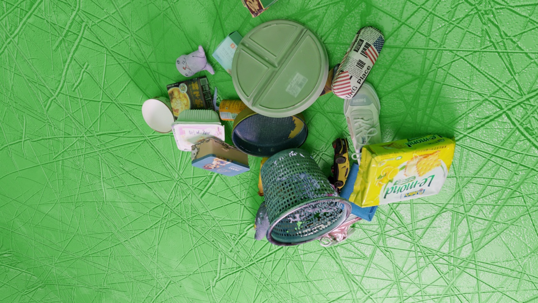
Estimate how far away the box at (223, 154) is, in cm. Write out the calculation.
Edge pixels: (191, 151), (249, 168)
Physical span ~ 17.4 cm
Apparent span = sqrt((249 - 191)**2 + (168 - 151)**2) = 60 px
Focal length ~ 390 px
Distance = focal length * physical span / apparent span = 390 * 17.4 / 60 = 113.1 cm
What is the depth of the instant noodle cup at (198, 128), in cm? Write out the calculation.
Edge pixels: (171, 130), (224, 130)
Physical span ~ 14.6 cm
Apparent span = 224 - 171 = 53 px
Distance = focal length * physical span / apparent span = 390 * 14.6 / 53 = 107.4 cm
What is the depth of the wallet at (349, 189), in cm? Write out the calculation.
Edge pixels: (348, 173), (371, 220)
Physical span ~ 14.0 cm
Apparent span = sqrt((371 - 348)**2 + (220 - 173)**2) = 52 px
Distance = focal length * physical span / apparent span = 390 * 14.0 / 52 = 105.0 cm
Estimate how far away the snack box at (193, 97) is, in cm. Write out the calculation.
Edge pixels: (169, 102), (210, 92)
Physical span ~ 11.8 cm
Apparent span = sqrt((210 - 169)**2 + (102 - 92)**2) = 42 px
Distance = focal length * physical span / apparent span = 390 * 11.8 / 42 = 109.6 cm
